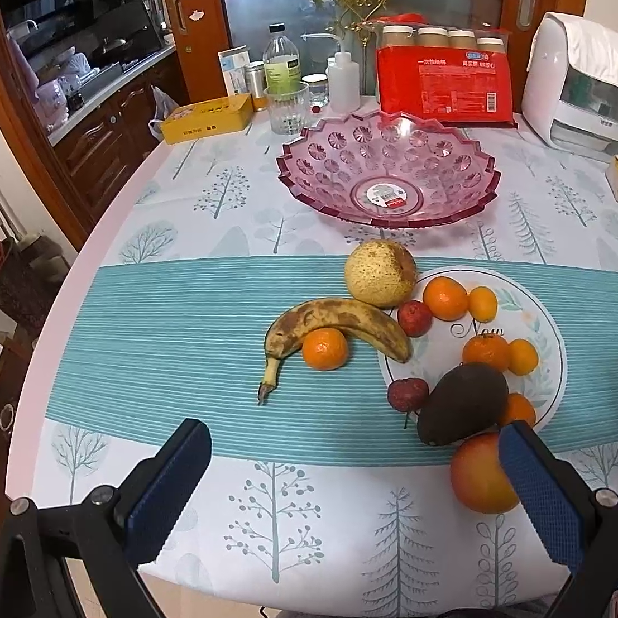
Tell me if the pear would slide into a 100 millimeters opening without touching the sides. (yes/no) yes
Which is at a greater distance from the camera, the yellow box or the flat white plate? the yellow box
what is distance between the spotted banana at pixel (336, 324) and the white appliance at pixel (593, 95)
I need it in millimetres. 658 millimeters
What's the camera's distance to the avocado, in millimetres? 249 millimeters
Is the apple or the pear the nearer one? the apple
